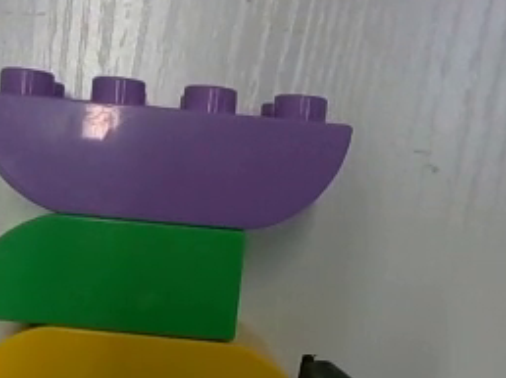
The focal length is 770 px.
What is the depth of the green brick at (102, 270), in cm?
13.7
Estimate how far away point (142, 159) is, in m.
0.13
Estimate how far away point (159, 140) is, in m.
0.13
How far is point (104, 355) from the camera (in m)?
0.13
